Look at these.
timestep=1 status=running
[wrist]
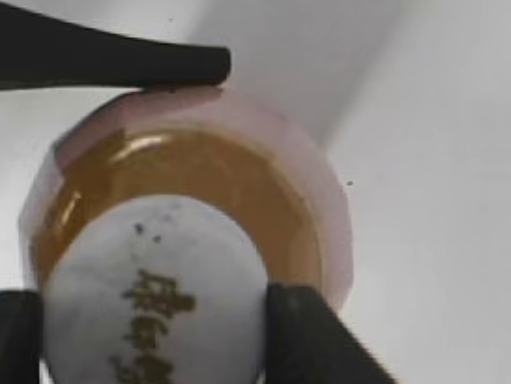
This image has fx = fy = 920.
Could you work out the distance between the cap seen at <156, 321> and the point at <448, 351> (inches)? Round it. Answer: 10
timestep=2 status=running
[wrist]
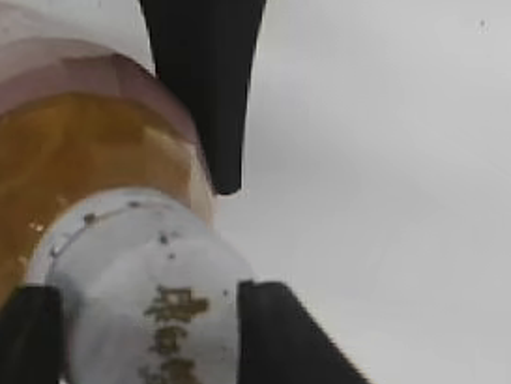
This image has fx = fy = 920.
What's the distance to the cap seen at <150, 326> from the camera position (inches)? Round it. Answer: 5
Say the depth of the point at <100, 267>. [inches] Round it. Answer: 5
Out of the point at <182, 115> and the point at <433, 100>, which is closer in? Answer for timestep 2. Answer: point at <182, 115>
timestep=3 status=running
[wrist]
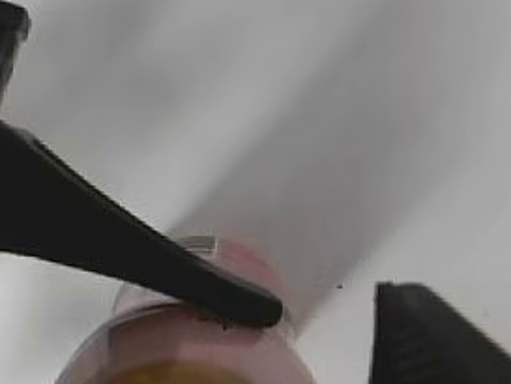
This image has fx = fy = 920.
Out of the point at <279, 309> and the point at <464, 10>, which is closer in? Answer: point at <279, 309>
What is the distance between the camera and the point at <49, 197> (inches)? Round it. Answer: 8
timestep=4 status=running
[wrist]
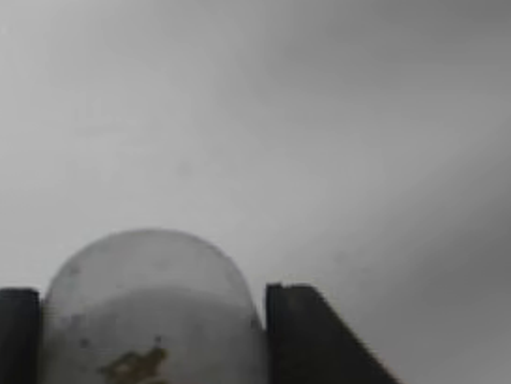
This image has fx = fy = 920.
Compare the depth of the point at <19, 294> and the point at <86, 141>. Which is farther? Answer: point at <86, 141>
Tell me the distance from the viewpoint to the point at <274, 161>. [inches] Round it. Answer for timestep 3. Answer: 14
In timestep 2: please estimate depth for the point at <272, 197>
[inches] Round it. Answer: 15
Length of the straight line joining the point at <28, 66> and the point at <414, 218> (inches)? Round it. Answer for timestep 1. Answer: 8
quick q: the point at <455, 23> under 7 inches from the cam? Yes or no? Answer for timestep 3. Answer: no
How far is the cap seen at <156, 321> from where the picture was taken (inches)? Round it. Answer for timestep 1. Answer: 5
